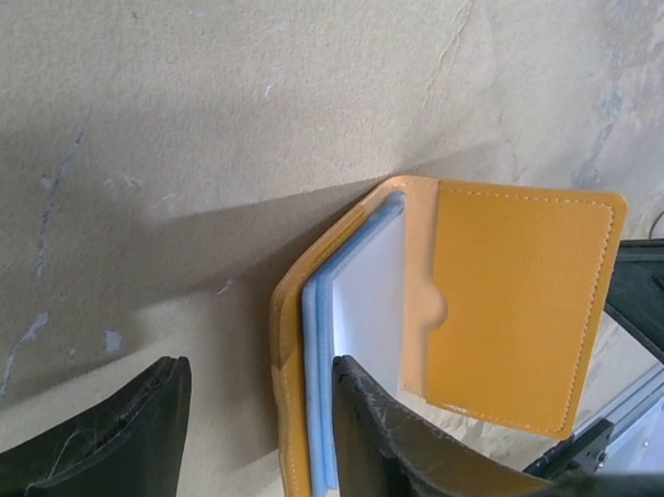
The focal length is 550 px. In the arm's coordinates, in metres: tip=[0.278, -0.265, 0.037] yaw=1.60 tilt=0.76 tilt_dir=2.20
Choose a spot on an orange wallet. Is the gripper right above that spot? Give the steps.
Orange wallet: at (513, 246)
Where the gripper would land: (204, 327)
Error right in the image ≈ 0.100 m
Error up in the image ≈ 0.015 m
Image right, in the arm's axes = (cos(yaw), sin(yaw)) = (cos(1.60), sin(1.60)) = (-0.029, 1.000)
Image up, in the arm's axes = (-sin(yaw), cos(yaw)) = (-1.000, -0.029)
Move = error right * image right + error up * image up = 0.100 * (-0.029, 1.000) + 0.015 * (-1.000, -0.029) = (-0.018, 0.100) m
Goal = tip + move = (0.278, -0.265) + (-0.018, 0.100) = (0.260, -0.165) m
Distance to move = sqrt((-0.018)^2 + 0.100^2) = 0.102 m
Lined up (within 0.02 m)? 0.102 >= 0.02, so no
